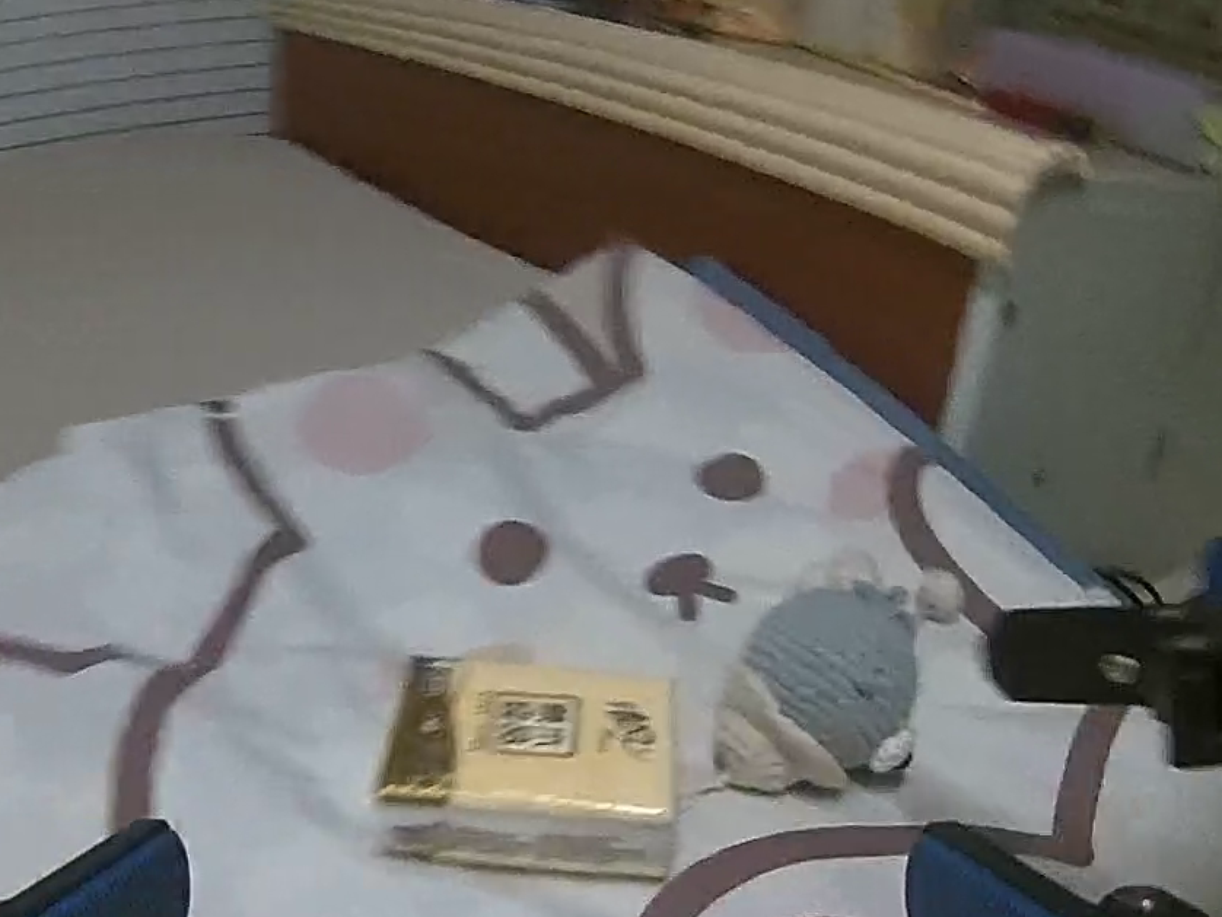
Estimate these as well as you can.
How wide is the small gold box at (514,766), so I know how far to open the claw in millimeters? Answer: ~70 mm
